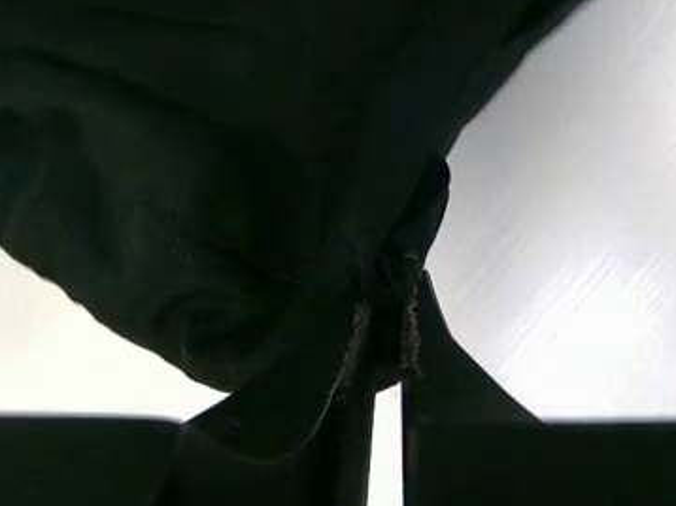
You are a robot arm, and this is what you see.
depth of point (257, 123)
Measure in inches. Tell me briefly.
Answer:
Point (257, 123) is at a depth of 11.0 inches.
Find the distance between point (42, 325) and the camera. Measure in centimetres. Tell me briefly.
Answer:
The estimated depth of point (42, 325) from the camera is 32.8 centimetres.
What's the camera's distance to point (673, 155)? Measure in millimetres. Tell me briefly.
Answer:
Point (673, 155) appears at a camera distance of 299 millimetres.
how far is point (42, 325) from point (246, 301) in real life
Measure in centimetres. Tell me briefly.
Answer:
Taking depth into account, point (246, 301) and point (42, 325) are 10.4 centimetres apart.
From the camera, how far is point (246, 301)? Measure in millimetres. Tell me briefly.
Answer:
The camera is separated from point (246, 301) by 278 millimetres.
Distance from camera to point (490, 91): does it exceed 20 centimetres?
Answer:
Yep
